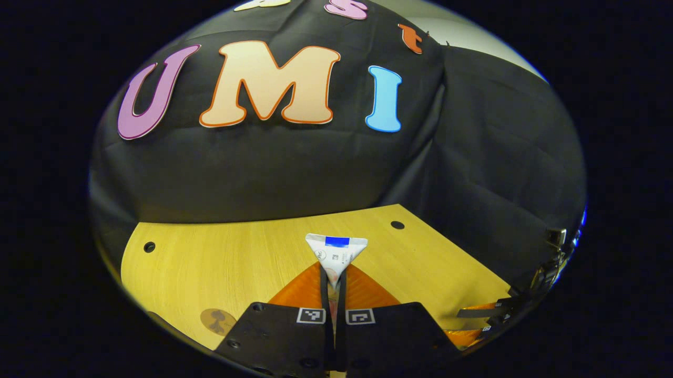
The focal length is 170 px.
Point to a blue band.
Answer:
(337, 241)

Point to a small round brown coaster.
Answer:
(217,320)

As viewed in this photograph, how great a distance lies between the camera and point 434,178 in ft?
1.97

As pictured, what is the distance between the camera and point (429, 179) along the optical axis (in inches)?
23.73

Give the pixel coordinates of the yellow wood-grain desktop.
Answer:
[221, 262]

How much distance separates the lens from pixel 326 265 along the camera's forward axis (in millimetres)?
114
